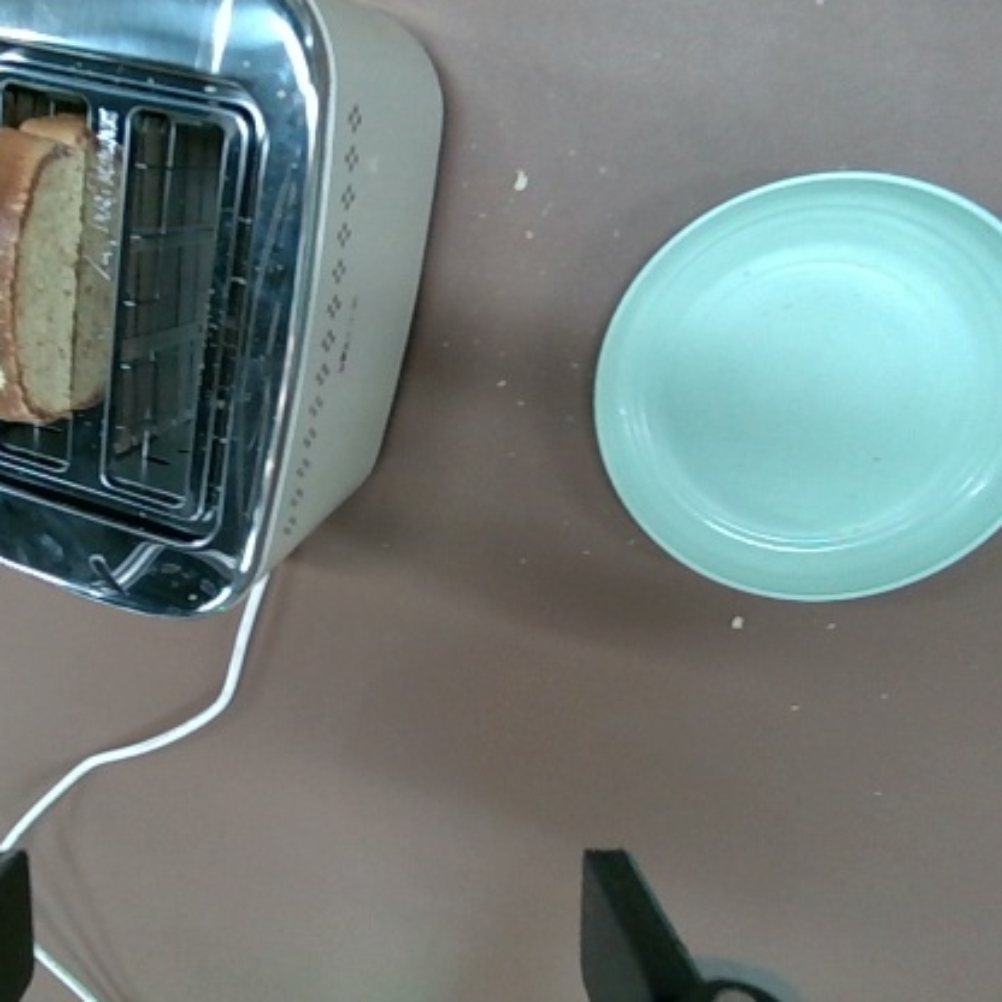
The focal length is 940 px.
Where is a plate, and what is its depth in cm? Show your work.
Location: (834, 367)
Endpoints: (833, 174), (833, 598)
Size in pixels = 598 - 174 = 424 px
True size: about 19.8 cm
Depth = focal length * true size / size in pixels = 940 * 19.8 / 424 = 43.9 cm
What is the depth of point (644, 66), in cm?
42.5
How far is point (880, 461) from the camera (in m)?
0.44
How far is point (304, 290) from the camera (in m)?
0.32
